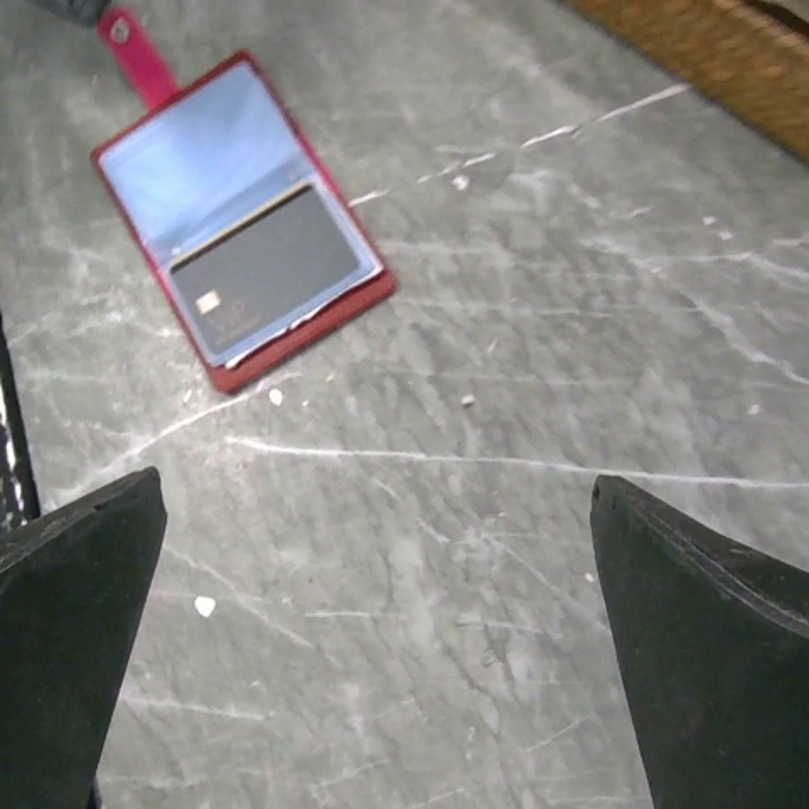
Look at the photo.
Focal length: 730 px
[request] Compute the distance along the gripper's forward axis from the finger tips to the red cover @ x=231, y=378. Measure in centimeters. Digits only.
[reply] 16.0
[request] What left-right shift would put the TCP in line with the red cover @ x=231, y=378? Measure in centimeters. Digits only. Count right as positive.
[reply] -7.9
